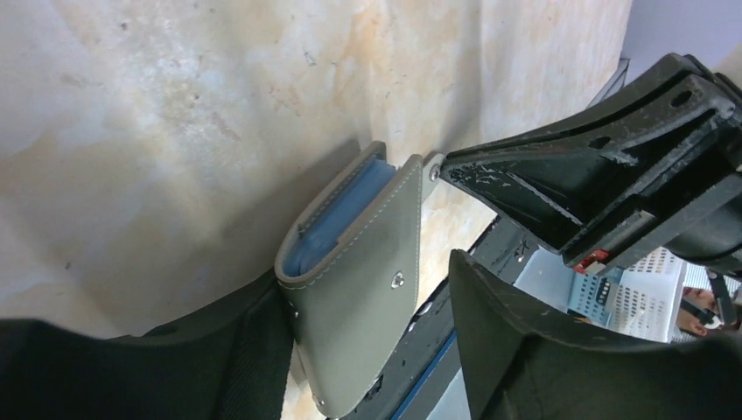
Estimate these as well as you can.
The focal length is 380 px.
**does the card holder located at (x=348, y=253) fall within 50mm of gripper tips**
yes

